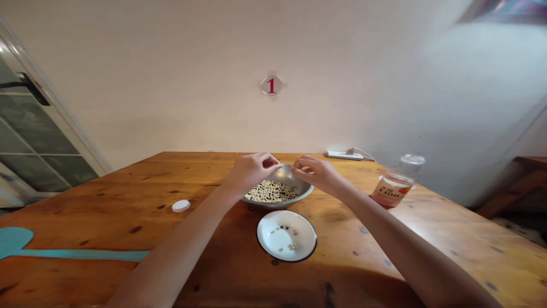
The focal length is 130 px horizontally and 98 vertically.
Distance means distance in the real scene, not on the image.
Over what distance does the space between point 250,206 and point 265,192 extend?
72 mm

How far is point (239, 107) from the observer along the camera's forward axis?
647 millimetres

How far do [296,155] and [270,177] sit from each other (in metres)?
0.31

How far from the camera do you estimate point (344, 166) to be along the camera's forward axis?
636mm

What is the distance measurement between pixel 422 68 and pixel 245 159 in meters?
0.95

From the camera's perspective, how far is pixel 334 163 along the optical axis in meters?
0.68

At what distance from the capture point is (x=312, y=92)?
61.7 cm

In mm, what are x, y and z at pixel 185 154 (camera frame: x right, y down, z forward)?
(-454, 0, 735)

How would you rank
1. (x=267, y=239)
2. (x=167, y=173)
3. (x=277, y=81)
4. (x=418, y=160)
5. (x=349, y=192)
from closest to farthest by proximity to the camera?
(x=349, y=192), (x=267, y=239), (x=418, y=160), (x=167, y=173), (x=277, y=81)

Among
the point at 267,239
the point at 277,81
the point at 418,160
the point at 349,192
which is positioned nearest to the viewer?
the point at 349,192

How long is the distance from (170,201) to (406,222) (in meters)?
0.62

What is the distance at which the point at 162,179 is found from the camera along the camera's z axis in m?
0.49

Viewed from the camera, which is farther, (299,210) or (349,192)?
(299,210)

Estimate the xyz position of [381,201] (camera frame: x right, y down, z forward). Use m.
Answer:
(0.331, 0.185, 0.392)

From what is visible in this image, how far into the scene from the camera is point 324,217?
0.34 meters

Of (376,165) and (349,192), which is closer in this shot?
(349,192)

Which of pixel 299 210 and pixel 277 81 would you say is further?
pixel 277 81

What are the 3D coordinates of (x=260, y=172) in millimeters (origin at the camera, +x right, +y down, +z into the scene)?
(-14, 43, 236)

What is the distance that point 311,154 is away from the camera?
2.545 feet

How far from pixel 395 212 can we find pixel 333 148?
1.568 feet

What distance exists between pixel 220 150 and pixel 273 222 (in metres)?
0.60

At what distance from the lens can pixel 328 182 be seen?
21.5 cm

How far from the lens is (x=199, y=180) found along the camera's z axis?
1.616 feet
